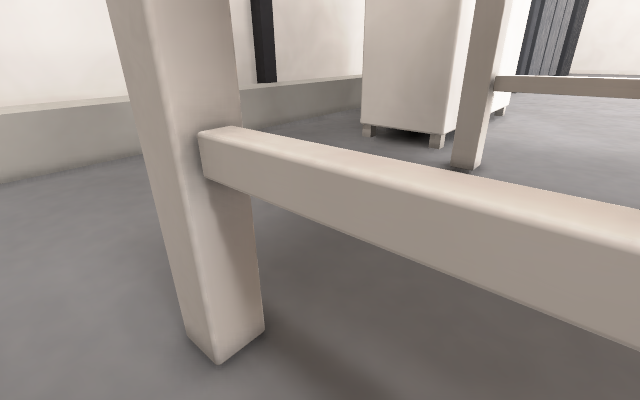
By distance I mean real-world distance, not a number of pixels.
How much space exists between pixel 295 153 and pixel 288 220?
1.593 ft

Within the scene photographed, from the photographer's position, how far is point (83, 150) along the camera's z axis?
40.01 inches

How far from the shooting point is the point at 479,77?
0.85 meters

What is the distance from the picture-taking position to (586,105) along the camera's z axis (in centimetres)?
205.0

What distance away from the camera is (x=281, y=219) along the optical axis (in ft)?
2.23

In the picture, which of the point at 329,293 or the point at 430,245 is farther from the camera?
the point at 329,293

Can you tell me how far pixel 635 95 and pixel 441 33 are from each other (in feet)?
1.76

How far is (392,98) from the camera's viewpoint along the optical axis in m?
1.21

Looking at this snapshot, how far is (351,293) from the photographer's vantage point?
46.8 centimetres

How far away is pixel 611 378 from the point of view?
342 mm

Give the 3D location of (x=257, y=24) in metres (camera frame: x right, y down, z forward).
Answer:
(-0.309, -0.867, 1.602)

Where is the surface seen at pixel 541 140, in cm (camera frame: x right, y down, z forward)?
(85.9, -23.1, 125.8)

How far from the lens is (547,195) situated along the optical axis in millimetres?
136

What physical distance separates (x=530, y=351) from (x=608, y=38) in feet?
20.46

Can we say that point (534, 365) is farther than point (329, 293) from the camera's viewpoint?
No

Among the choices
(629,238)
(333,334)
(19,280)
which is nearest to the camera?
(629,238)

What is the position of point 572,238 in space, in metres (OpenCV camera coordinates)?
(0.087, 0.013, 0.112)

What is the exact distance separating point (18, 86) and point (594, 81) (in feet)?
5.32

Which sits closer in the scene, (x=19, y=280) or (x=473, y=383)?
(x=473, y=383)

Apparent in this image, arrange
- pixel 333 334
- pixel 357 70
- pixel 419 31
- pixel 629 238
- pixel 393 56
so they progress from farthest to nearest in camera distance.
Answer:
pixel 357 70
pixel 393 56
pixel 419 31
pixel 333 334
pixel 629 238

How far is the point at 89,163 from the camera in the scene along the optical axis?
1.04 metres

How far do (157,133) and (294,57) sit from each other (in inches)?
70.75

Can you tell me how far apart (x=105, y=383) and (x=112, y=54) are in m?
1.27
